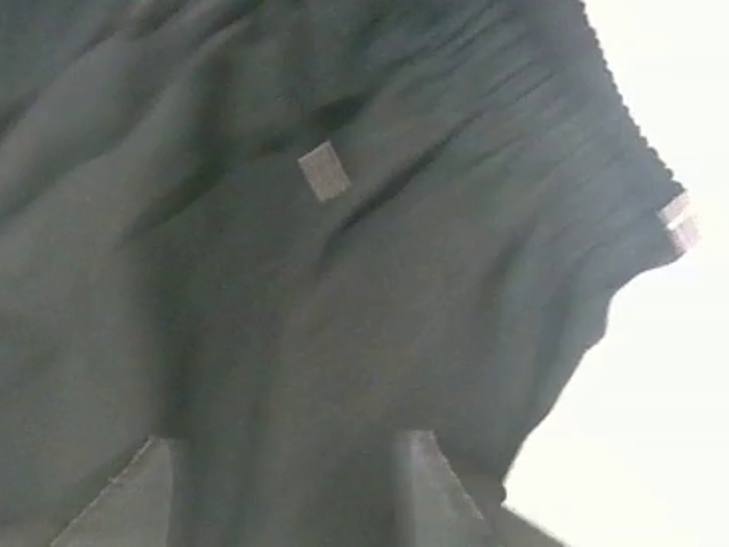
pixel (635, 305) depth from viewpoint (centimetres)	22.2
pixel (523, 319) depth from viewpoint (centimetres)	22.7
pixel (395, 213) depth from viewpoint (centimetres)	23.8
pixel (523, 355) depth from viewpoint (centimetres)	22.7
